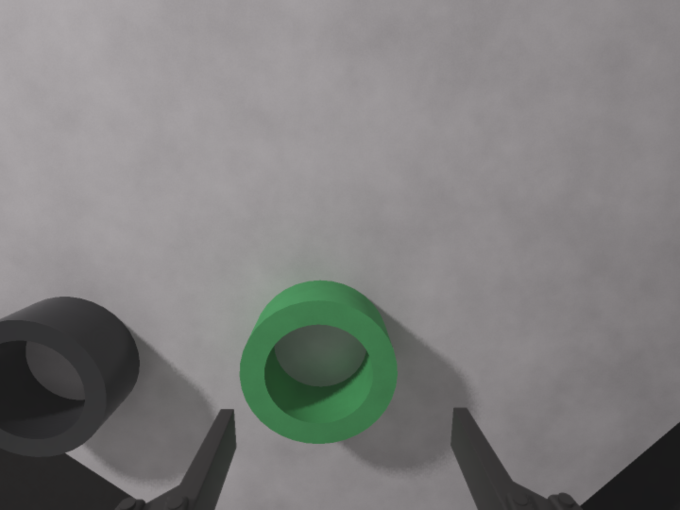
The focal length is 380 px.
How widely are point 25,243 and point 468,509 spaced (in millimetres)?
437

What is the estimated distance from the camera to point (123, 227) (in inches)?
11.44

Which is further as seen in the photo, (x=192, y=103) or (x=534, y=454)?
(x=534, y=454)

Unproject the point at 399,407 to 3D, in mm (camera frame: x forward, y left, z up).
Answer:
(330, -51, -131)

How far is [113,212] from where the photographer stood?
28.8 centimetres

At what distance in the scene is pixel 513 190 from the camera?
29.1 centimetres

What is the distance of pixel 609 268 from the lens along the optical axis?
307 mm

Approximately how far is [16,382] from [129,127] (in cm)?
21.8

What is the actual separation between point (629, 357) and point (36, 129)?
49.5cm

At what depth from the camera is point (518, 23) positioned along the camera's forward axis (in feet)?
0.874

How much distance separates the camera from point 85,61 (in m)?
0.265

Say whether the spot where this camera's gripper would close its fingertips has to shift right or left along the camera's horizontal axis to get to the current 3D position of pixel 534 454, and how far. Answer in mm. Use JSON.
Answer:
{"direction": "right", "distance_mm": 171}

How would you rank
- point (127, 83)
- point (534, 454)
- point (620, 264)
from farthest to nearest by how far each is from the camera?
point (534, 454) → point (620, 264) → point (127, 83)

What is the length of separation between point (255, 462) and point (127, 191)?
250 millimetres

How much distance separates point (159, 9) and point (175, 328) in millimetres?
230

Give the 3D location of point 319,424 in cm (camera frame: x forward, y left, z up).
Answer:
(27.7, 1.5, -12.2)

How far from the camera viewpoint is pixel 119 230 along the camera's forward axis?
291 millimetres

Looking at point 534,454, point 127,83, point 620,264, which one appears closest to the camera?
point 127,83

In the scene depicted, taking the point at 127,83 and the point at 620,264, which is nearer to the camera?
the point at 127,83

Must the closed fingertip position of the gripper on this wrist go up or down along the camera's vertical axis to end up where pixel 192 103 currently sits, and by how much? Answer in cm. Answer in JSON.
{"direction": "up", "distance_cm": 18.7}

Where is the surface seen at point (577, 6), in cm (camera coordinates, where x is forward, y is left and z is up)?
(26.5, -16.4, 17.1)

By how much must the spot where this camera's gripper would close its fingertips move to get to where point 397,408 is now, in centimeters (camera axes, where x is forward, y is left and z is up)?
(15.2, -4.7, -5.1)

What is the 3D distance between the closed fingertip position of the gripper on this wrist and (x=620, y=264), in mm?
265

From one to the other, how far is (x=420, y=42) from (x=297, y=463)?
0.351 m

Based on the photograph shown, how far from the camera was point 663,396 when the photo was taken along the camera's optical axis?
33.3 centimetres

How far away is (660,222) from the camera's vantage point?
300 millimetres
